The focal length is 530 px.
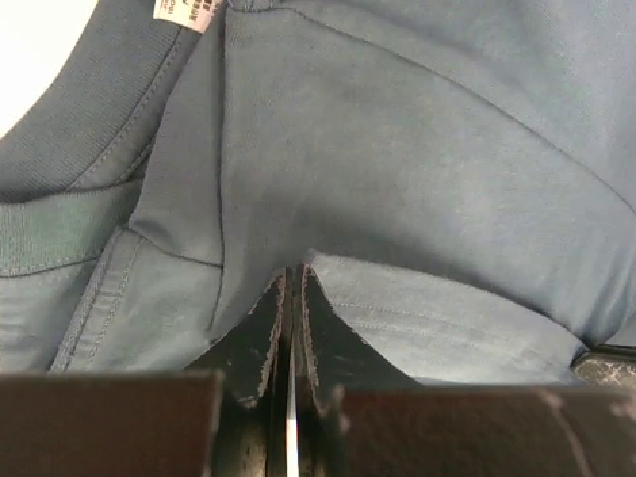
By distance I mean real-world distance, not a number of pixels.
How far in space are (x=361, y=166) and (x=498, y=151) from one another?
59mm

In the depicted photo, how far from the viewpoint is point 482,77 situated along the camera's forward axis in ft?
0.618

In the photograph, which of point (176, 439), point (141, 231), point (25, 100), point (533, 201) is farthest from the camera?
point (533, 201)

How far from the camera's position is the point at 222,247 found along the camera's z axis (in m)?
0.177

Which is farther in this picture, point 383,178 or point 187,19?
point 383,178

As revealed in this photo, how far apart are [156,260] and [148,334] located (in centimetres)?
2.9

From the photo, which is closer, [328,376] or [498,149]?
[328,376]

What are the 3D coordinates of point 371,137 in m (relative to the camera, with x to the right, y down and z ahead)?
(0.018, -0.035, 0.183)

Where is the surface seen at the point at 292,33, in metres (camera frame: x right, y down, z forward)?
(-0.008, -0.061, 0.156)

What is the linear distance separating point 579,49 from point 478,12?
48 mm

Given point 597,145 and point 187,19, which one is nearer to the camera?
point 187,19

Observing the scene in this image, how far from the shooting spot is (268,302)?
0.376 feet

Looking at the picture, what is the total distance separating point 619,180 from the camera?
0.241 metres

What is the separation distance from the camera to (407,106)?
0.183 meters

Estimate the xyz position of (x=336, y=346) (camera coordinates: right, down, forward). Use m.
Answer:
(0.003, 0.018, 0.092)

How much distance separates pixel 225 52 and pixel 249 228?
58 millimetres

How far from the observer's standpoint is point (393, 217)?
0.201 metres

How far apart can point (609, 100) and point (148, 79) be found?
18.2 cm

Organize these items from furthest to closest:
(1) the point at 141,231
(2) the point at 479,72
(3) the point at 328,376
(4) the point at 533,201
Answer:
(4) the point at 533,201, (2) the point at 479,72, (1) the point at 141,231, (3) the point at 328,376

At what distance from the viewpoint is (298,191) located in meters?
0.181

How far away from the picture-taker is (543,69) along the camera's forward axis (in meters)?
0.195

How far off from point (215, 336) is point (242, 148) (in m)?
0.070

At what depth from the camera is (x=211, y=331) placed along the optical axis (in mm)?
190
